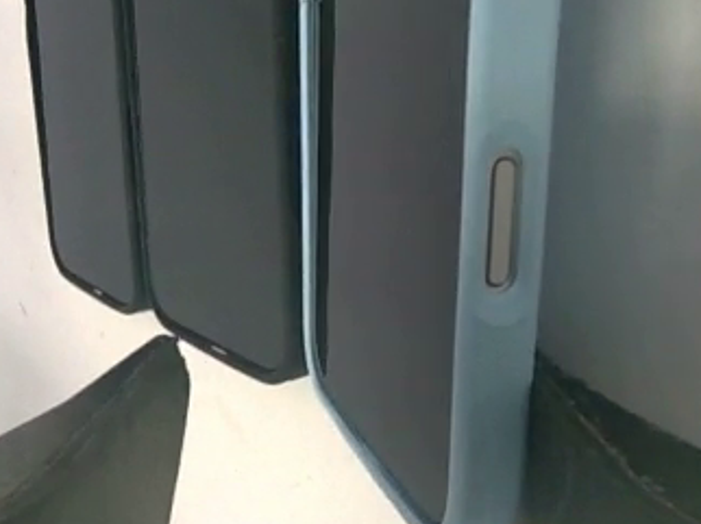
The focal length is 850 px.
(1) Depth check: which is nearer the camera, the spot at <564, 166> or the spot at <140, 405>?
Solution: The spot at <140, 405> is nearer the lens.
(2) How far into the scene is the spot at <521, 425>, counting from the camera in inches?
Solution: Around 4.6 inches.
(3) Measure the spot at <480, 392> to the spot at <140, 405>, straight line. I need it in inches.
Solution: 1.8 inches
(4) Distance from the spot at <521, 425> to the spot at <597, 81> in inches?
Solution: Estimated: 2.1 inches.
